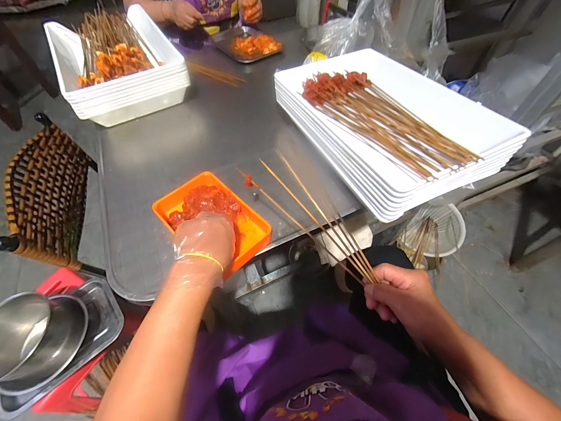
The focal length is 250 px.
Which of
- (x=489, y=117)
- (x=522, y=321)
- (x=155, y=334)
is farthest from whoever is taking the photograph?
(x=522, y=321)

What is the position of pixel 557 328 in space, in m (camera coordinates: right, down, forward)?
(0.971, 0.413, 0.864)

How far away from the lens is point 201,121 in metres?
0.617

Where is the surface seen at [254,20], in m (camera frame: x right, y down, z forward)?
(-0.087, -0.625, 0.813)

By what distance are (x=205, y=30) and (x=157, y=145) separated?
663 millimetres

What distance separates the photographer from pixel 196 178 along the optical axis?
0.467 metres

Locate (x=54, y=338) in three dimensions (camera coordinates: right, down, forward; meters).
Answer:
(-0.476, 0.270, 0.519)

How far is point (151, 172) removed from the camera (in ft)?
1.683

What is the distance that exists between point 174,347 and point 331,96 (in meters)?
0.527

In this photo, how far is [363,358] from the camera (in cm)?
36.4

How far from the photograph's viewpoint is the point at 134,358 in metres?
0.236

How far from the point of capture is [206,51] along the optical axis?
848 millimetres

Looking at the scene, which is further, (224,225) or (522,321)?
(522,321)

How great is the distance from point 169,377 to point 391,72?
0.671m

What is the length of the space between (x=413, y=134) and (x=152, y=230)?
498mm

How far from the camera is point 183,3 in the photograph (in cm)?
81.9

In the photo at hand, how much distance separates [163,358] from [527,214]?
1.440 meters

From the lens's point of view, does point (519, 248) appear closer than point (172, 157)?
No

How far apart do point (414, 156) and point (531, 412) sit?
0.348m

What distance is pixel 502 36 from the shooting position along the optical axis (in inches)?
40.54

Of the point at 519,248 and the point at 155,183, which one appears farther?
the point at 519,248

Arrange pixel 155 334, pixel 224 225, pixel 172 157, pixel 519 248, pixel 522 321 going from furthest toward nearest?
1. pixel 519 248
2. pixel 522 321
3. pixel 172 157
4. pixel 224 225
5. pixel 155 334

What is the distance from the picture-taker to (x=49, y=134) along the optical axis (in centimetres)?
59.1
